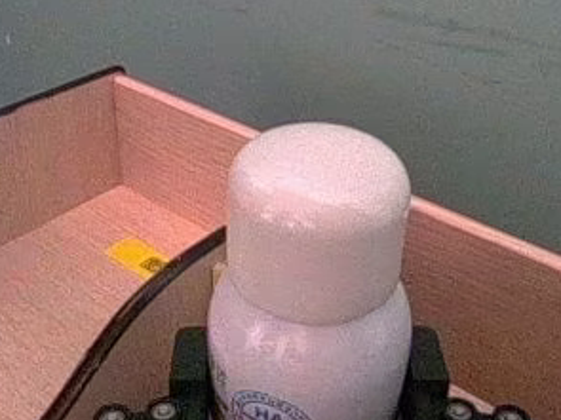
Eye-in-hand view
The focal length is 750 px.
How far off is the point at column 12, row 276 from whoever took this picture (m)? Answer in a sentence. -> The point at column 12, row 276 sits 0.284 meters from the camera.
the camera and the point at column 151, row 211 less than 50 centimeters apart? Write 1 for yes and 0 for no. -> 1
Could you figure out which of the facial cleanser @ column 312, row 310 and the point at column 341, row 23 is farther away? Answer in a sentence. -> Measured from the camera, the farther of the facial cleanser @ column 312, row 310 and the point at column 341, row 23 is the point at column 341, row 23.
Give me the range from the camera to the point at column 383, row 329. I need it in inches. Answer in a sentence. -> The camera is separated from the point at column 383, row 329 by 5.6 inches.
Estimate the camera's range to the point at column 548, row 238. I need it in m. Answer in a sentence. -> From the viewpoint of this photo, the point at column 548, row 238 is 0.317 meters away.
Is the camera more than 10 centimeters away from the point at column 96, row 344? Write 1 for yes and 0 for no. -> 1
